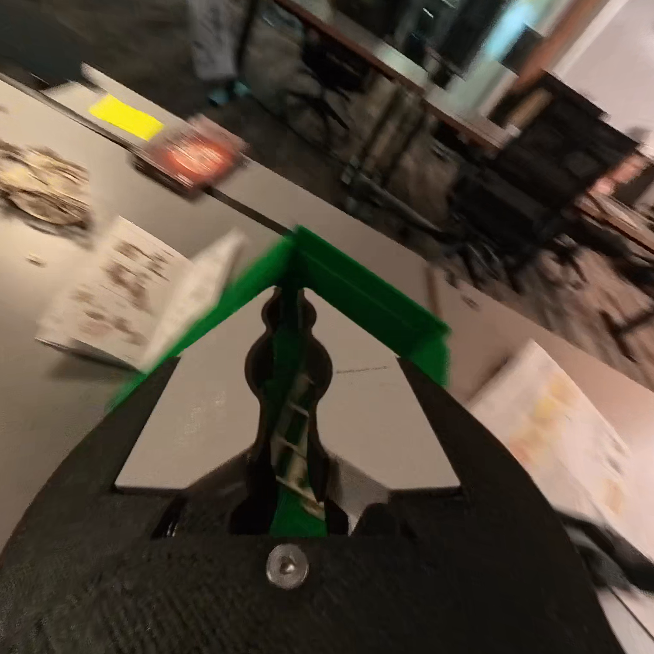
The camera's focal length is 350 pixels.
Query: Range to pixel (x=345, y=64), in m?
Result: 2.56 m
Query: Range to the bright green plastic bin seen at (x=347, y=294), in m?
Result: 0.42 m
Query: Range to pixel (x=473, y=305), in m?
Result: 0.70 m
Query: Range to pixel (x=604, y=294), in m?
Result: 3.72 m
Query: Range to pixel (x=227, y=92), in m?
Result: 2.46 m
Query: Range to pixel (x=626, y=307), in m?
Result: 3.82 m
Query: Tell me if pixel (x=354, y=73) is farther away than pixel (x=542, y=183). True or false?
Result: True
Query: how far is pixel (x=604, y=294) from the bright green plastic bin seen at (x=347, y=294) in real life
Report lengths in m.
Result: 4.22 m
